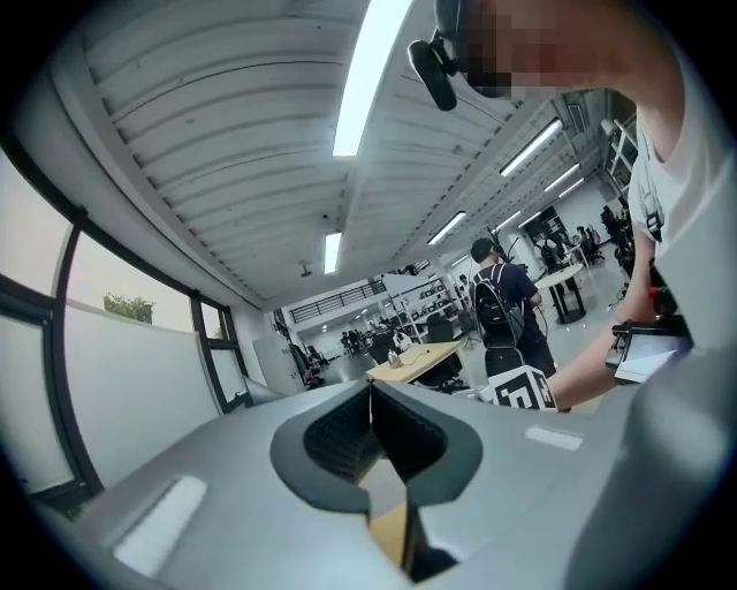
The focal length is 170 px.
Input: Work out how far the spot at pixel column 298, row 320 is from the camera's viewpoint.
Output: 4.43 m
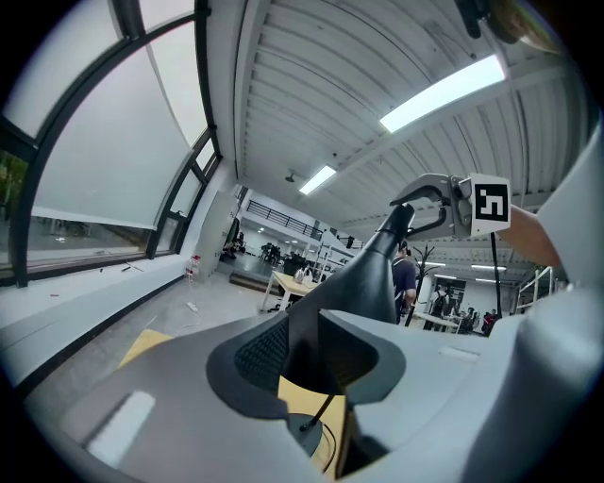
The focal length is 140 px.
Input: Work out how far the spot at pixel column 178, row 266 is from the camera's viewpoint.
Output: 1.90 m
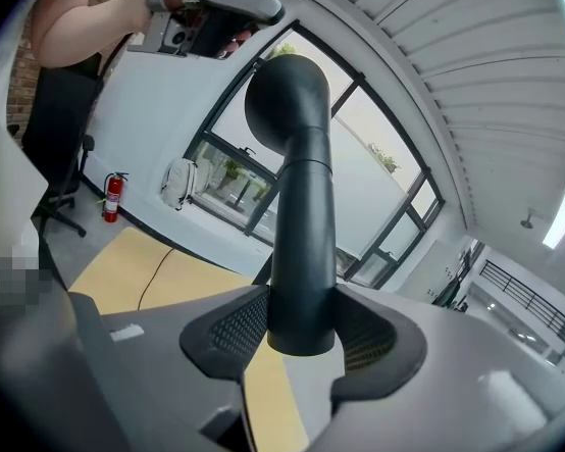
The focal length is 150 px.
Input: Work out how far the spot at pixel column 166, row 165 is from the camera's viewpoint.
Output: 1.11 m
